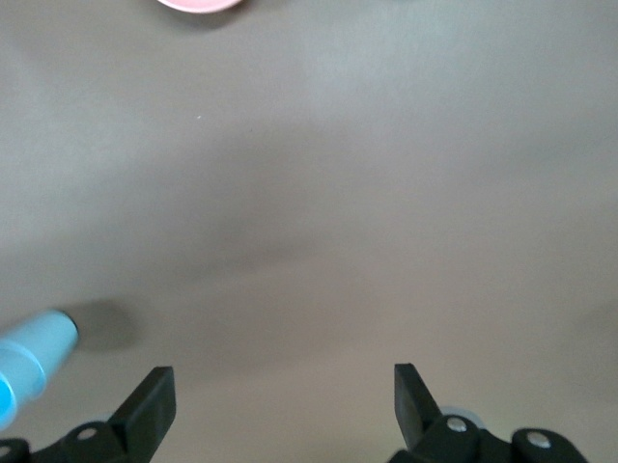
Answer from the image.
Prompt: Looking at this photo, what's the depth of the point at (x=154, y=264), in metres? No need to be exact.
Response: 0.46 m.

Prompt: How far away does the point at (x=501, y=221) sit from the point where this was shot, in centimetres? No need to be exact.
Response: 44 cm.

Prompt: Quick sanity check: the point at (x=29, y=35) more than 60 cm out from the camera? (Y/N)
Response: N.

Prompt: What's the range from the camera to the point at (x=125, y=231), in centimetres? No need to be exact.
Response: 45 cm.

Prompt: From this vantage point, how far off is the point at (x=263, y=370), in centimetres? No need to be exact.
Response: 52 cm.

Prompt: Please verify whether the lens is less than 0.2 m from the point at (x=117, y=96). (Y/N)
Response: N.

